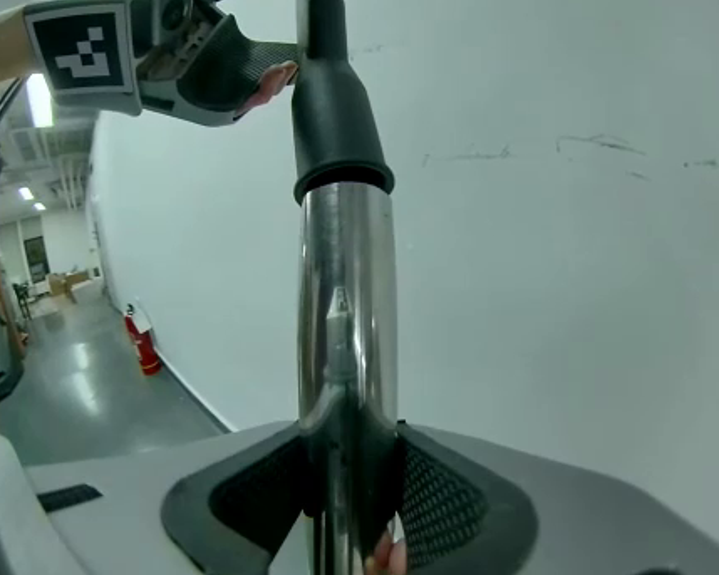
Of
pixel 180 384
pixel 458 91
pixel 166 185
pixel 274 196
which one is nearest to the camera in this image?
pixel 458 91

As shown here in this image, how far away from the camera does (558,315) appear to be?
225 millimetres

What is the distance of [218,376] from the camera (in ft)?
2.294

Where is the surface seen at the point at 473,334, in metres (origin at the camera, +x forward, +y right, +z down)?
(0.282, 0.134, 0.055)

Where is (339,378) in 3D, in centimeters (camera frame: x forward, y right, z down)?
(8.2, -0.7, 3.0)

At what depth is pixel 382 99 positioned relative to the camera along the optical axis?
0.259 meters

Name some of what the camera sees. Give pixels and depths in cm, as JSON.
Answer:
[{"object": "black nozzle", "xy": [334, 111], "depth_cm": 9.9}, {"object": "chrome vacuum wand", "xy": [347, 312], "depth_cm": 8.7}]

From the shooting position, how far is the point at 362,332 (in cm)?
8.5

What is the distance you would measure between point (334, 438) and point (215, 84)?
195 millimetres

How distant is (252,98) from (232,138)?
36.5cm

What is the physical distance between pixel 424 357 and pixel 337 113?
0.980ft

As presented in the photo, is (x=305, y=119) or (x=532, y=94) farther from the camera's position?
(x=532, y=94)

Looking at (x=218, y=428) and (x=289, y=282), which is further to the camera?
(x=218, y=428)

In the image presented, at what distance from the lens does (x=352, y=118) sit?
0.099m

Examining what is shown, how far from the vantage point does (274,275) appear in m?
0.440

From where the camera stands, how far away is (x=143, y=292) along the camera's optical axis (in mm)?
991

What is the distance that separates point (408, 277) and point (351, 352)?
23.6 centimetres

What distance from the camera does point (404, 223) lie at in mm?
291
